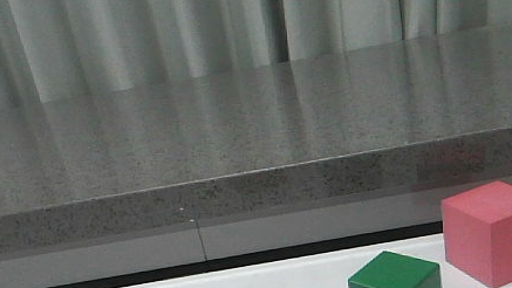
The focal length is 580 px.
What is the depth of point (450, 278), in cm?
48.2
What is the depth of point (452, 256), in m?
0.494
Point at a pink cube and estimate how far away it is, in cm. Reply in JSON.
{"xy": [496, 223], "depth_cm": 43.7}
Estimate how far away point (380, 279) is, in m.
0.407
